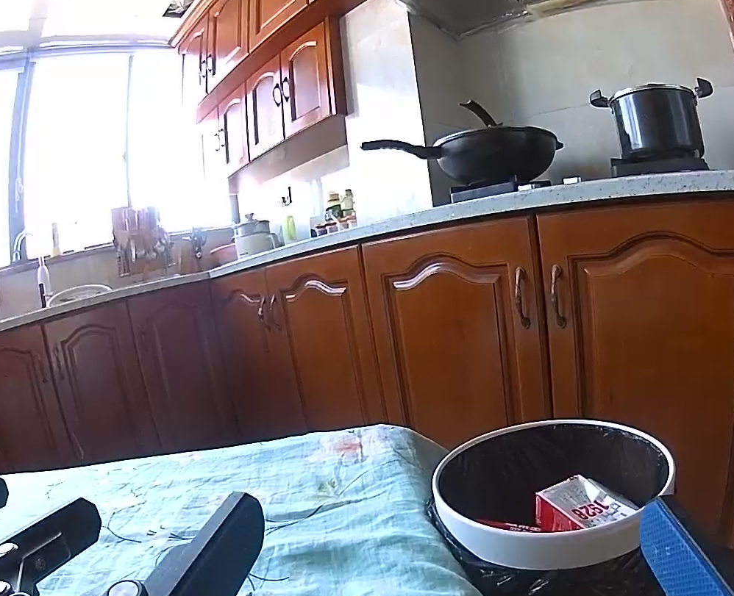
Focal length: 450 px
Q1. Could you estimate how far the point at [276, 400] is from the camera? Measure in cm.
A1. 143.9

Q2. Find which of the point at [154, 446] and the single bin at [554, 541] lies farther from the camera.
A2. point at [154, 446]

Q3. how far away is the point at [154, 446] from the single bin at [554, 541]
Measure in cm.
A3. 155.9

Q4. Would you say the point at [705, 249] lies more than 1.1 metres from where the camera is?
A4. no

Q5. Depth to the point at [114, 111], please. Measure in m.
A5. 1.938

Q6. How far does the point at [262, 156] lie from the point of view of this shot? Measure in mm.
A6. 1810

